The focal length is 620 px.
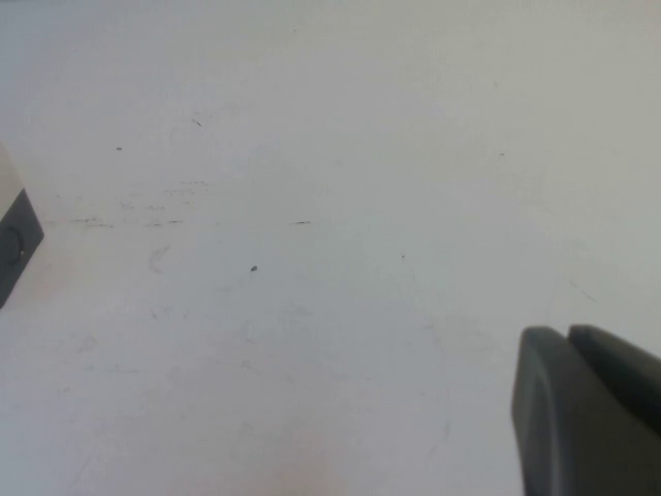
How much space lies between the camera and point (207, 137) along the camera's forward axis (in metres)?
0.459

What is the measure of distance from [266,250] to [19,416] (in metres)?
0.151

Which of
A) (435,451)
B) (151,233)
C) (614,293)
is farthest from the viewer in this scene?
(151,233)

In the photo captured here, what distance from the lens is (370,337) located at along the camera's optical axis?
0.306m

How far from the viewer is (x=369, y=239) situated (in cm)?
36.4

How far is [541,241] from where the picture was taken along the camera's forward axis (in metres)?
0.348

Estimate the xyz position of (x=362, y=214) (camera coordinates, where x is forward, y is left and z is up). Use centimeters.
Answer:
(38.3, -2.4, 2.5)

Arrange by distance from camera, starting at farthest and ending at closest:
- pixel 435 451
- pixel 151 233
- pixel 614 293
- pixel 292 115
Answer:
pixel 292 115 → pixel 151 233 → pixel 614 293 → pixel 435 451

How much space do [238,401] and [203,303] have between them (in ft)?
0.229

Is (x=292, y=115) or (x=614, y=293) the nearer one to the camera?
(x=614, y=293)

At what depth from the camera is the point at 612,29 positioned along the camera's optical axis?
531mm

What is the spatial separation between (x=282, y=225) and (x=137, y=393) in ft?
0.444

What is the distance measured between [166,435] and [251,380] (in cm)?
4.4

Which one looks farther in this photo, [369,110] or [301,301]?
[369,110]

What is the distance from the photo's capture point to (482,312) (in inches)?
12.22

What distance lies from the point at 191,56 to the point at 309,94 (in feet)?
0.411

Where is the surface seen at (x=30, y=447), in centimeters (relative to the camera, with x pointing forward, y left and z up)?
(27.3, 12.6, -8.4)

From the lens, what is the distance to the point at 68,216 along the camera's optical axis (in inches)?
15.93

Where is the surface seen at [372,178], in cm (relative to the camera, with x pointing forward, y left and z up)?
(41.0, -3.3, 5.1)

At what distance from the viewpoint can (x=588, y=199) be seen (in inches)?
14.66

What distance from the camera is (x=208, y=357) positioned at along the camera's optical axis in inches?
12.00

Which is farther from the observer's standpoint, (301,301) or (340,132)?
(340,132)

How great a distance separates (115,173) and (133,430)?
21.7 cm
